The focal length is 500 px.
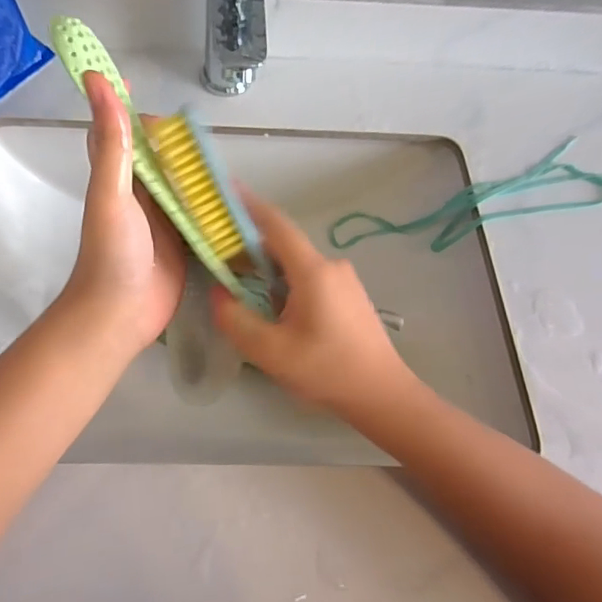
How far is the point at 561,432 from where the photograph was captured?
0.38 metres

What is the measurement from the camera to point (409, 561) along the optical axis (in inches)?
12.63

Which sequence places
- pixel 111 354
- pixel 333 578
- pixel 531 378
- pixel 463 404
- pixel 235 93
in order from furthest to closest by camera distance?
pixel 235 93 → pixel 463 404 → pixel 531 378 → pixel 333 578 → pixel 111 354

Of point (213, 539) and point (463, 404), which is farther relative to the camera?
point (463, 404)

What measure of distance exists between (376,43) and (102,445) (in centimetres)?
48.1

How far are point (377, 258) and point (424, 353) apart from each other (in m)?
0.11

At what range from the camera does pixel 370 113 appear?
0.49 m

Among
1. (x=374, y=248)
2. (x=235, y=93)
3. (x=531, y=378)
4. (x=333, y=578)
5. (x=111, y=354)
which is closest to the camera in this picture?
(x=111, y=354)

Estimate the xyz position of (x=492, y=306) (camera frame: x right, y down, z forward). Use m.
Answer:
(0.149, 0.004, 0.433)

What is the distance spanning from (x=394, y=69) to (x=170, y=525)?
0.48 meters

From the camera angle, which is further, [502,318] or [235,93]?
[235,93]

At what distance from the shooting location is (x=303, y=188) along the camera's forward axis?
552 millimetres

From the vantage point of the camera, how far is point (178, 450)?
1.321 feet

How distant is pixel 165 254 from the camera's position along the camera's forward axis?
12.31 inches

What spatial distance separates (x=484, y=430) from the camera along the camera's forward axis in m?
0.30

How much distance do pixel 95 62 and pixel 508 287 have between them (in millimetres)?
345

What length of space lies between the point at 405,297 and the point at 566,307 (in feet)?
0.42

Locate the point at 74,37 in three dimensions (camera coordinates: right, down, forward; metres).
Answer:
(-0.124, -0.143, 0.257)

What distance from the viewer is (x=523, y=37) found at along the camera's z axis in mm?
534

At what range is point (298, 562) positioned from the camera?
0.31 metres

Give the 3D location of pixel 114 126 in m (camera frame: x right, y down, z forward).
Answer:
(-0.095, -0.088, 0.240)

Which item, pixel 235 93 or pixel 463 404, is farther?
pixel 235 93

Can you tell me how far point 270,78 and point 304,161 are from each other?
89 millimetres
